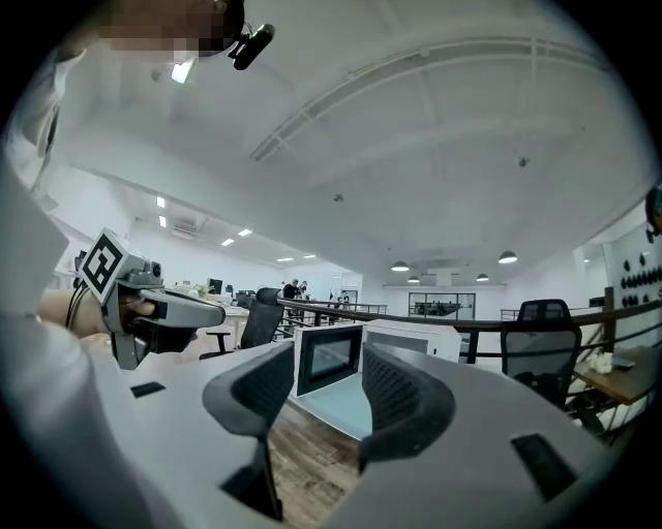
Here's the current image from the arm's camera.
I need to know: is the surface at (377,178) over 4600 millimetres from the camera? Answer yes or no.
No
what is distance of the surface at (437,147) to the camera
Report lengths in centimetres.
194.5 centimetres
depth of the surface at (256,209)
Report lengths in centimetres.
265.7 centimetres
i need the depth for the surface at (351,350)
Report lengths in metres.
0.648 metres
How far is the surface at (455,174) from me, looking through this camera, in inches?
91.1 inches
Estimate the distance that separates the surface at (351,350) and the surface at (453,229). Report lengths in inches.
199.4 inches
